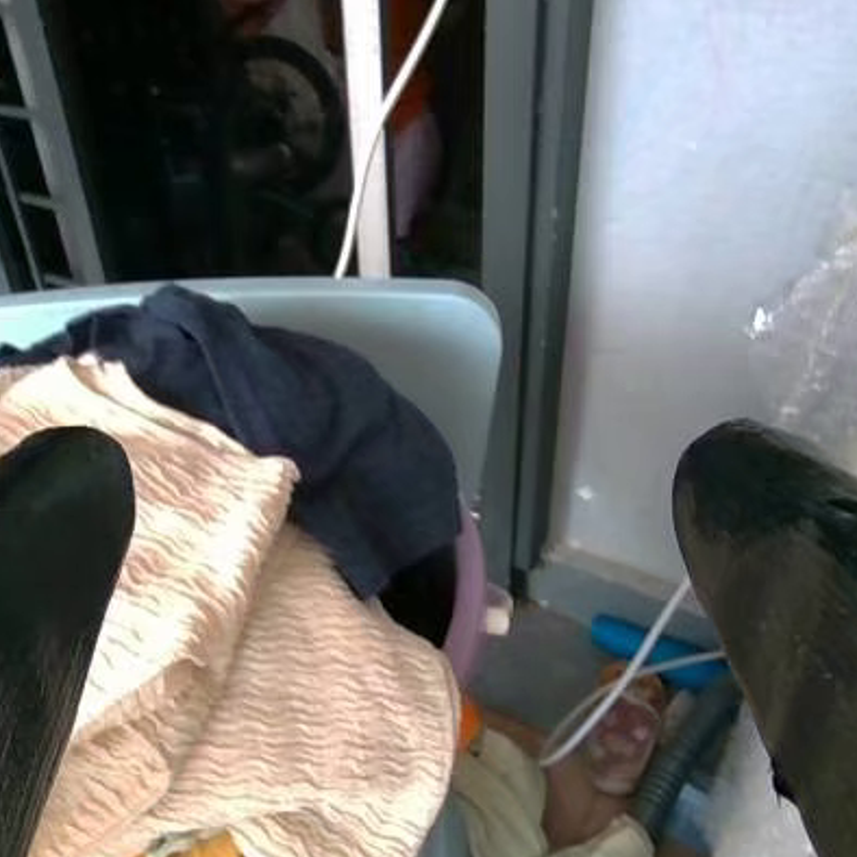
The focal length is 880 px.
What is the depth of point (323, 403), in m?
0.377
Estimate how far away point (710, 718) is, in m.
0.831
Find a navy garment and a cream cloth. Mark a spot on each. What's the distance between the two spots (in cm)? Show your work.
Navy garment: pixel (288, 392), depth ≈ 36.9 cm
Cream cloth: pixel (264, 710), depth ≈ 28.9 cm
Offset across the image ≈ 10.8 cm
Depth offset = 36.9 − 28.9 = 8.0 cm
Straight-line distance = √(offset across the image² + depth offset²) = √(10.8² + 8.0²) = 13.4 cm
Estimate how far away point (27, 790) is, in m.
0.073
